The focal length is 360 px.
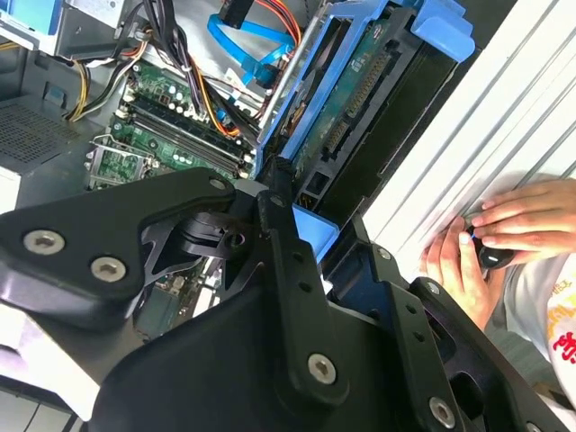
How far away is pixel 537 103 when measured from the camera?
16.08 inches

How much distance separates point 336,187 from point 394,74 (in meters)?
0.042

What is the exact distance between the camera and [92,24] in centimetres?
27.2

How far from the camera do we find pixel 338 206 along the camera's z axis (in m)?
0.135

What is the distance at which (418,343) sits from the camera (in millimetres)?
80

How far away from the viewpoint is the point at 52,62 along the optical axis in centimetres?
38.7

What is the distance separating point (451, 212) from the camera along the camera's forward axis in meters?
0.475

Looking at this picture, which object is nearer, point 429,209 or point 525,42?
point 525,42

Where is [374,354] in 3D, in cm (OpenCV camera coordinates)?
(2.0, 3.2, 8.0)

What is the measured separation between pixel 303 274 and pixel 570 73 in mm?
470

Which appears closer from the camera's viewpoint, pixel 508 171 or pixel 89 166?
pixel 89 166

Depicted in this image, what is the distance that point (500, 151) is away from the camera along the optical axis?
1.429 feet

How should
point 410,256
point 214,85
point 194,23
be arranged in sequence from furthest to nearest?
1. point 410,256
2. point 194,23
3. point 214,85

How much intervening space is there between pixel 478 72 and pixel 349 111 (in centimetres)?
35.6

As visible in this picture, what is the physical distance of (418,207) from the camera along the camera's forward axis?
0.472 meters

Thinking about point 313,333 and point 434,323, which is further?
point 434,323

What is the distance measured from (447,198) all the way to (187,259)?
433 mm

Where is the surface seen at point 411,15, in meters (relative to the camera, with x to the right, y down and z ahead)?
(0.038, -0.060, 0.106)

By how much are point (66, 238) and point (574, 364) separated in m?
0.731

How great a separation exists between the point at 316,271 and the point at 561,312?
70.4cm

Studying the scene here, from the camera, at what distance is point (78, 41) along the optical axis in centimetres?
26.5

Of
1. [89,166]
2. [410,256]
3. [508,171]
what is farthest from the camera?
[410,256]

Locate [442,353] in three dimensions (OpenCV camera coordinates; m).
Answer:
(0.046, 0.041, 0.105)
